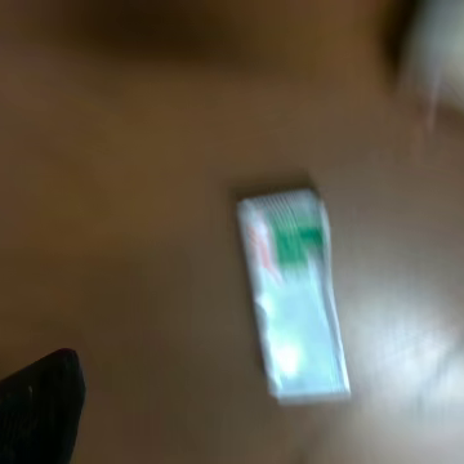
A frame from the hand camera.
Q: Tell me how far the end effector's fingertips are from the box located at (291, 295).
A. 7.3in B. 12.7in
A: A.
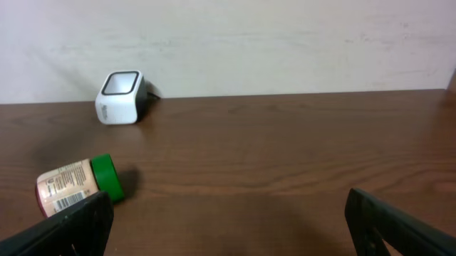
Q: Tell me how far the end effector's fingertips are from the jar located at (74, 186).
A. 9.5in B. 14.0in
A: A.
